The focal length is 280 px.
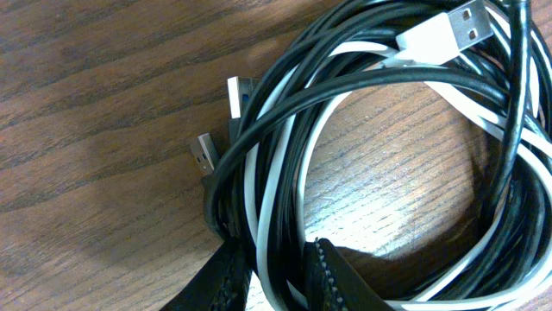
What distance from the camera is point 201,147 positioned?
0.328ft

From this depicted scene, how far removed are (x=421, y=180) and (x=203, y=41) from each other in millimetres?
98

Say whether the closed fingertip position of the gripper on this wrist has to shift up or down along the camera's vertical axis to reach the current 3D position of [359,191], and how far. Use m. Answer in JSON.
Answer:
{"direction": "up", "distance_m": 0.020}

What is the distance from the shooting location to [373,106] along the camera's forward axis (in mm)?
105

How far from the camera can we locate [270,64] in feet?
0.325

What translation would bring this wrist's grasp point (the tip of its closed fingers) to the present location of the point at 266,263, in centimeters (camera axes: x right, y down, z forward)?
(-0.3, 0.0, -0.8)

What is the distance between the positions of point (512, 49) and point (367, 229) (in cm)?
7.8

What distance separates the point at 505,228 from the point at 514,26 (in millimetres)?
70

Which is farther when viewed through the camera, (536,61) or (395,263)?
(395,263)

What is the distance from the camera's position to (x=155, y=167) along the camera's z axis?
100 millimetres

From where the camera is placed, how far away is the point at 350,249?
4.44 inches

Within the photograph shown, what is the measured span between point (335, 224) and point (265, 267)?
36 mm

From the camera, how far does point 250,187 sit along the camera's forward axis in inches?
3.47

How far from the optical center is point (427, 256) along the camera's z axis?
0.117 metres

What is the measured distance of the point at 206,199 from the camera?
0.092 m

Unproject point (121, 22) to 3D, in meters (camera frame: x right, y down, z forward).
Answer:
(-0.052, -0.045, 0.093)

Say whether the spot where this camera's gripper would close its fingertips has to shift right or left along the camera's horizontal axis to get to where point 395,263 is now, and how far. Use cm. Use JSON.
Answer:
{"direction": "right", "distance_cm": 5.0}

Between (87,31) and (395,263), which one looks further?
(395,263)

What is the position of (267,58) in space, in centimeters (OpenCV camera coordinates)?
(-0.4, -3.4, 9.9)

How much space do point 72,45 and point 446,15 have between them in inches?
4.66

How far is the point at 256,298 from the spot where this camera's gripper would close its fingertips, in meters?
0.028

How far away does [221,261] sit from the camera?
0.077 m

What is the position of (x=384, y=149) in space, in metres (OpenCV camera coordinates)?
(0.041, -0.003, 0.108)
